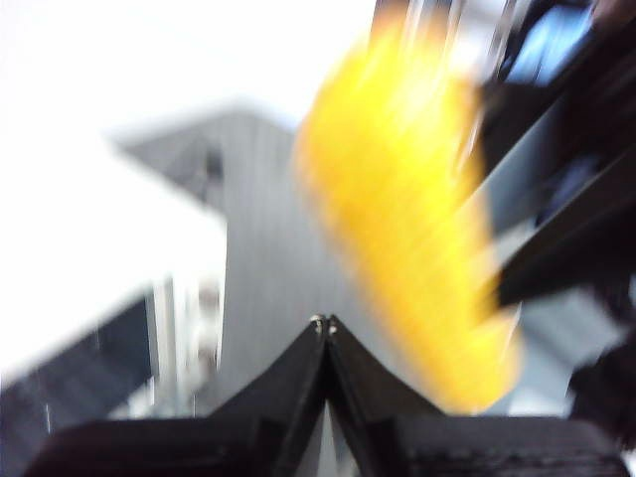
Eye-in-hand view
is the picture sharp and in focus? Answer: no, it's really blurry
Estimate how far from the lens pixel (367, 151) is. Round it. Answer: 0.12 m
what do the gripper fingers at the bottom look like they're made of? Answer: dark plastic or rubber, by the look of it
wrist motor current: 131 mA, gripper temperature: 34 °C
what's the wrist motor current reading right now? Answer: 131 mA
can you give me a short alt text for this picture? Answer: a very blurry, tilted view of a long yellow object above a dark gripper, with a bright white background.
